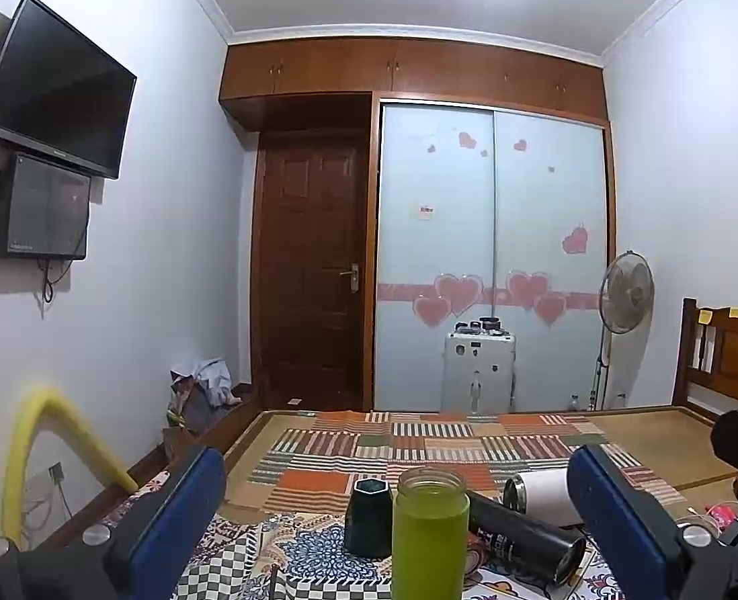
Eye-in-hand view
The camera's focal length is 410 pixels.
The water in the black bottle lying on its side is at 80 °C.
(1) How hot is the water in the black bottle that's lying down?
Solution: 80 °C
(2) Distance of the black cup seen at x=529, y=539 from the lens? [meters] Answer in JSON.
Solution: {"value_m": 0.37}
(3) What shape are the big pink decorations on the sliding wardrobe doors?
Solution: They're heart-shaped.
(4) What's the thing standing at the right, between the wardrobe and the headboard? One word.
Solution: Fan
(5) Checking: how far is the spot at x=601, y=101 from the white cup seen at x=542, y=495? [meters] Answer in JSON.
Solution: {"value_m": 2.74}
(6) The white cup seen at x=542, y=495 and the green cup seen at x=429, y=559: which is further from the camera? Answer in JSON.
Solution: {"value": "white cup"}
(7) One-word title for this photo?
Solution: Bedroom
